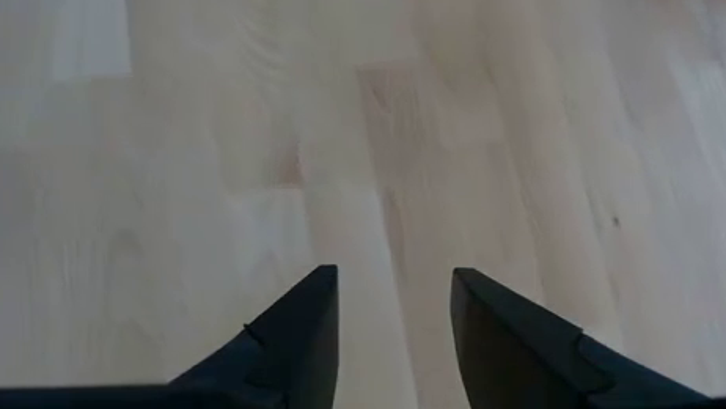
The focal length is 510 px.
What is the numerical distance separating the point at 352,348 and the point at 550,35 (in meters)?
0.238

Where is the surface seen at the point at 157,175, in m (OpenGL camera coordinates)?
(-0.112, 0.016, -0.274)

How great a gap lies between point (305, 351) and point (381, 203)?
229 mm

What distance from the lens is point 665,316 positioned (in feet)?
1.027

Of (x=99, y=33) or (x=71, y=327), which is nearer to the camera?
(x=71, y=327)

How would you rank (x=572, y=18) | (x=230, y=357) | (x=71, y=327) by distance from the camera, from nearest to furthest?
(x=230, y=357), (x=71, y=327), (x=572, y=18)

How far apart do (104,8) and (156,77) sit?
5.2cm

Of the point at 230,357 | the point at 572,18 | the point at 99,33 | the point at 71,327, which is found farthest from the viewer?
the point at 572,18

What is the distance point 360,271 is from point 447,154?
0.088 m

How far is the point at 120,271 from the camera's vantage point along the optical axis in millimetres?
261

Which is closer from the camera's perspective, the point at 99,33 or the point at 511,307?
the point at 511,307

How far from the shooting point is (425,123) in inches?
12.22

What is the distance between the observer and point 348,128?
0.986 ft

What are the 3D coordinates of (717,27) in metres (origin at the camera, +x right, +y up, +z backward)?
(0.252, 0.126, -0.367)

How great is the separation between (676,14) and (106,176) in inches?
15.33

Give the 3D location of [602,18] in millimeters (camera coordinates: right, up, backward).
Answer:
(163, 127, -350)

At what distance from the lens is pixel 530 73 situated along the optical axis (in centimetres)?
33.1

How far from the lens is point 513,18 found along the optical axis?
1.105ft

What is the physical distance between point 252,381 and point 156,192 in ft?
0.775

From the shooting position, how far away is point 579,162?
32.4 centimetres

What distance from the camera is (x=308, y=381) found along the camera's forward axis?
0.227 feet

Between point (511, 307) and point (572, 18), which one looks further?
point (572, 18)

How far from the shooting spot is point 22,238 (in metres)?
0.255
